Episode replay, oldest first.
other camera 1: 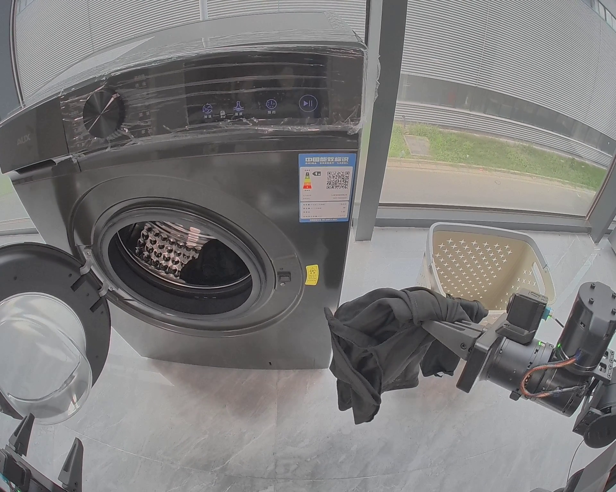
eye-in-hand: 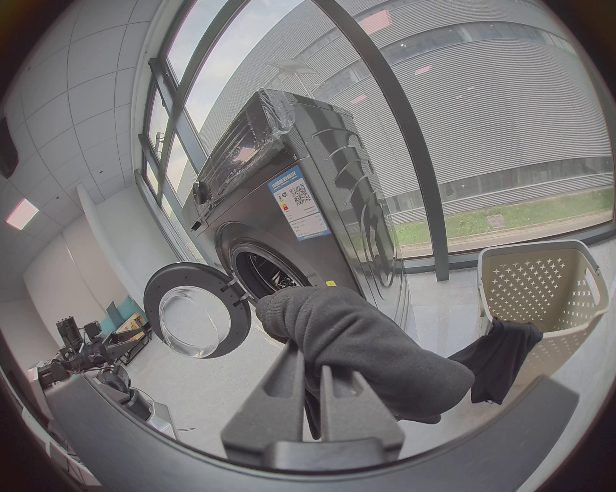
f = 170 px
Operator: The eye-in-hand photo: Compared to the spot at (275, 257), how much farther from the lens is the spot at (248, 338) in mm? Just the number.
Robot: 642
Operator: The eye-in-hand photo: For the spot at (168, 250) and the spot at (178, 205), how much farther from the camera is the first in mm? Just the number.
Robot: 749
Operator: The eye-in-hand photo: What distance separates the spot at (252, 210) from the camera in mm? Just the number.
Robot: 311
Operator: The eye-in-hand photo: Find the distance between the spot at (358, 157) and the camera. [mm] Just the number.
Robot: 391
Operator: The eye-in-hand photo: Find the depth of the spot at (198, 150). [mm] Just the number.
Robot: 1240
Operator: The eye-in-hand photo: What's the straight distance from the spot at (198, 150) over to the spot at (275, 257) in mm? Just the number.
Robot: 1565
